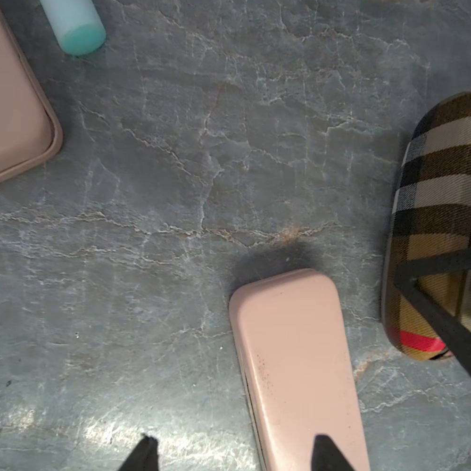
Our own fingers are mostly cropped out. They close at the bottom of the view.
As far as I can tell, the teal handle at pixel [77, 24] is 161 mm from the camera.
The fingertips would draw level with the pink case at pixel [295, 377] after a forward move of 86 mm.
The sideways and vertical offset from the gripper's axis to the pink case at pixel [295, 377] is 42 mm to the right and 54 mm down.
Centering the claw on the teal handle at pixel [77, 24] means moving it 76 mm to the left and 121 mm up.
